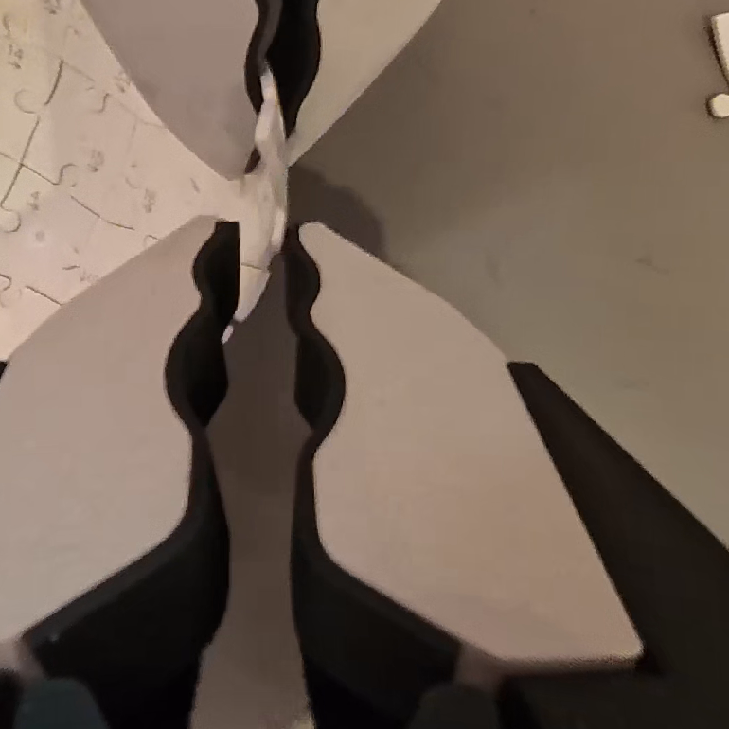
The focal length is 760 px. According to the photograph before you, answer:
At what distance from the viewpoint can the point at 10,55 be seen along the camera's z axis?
16.1 centimetres

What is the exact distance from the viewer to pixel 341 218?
194 mm

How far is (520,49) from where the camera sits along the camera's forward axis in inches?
7.56

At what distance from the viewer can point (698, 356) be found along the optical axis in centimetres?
20.3

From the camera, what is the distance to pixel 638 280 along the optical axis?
200 mm

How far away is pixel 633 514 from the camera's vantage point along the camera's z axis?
0.08m

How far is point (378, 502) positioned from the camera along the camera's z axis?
0.08 meters

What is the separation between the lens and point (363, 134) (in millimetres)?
192

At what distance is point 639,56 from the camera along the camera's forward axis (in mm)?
194
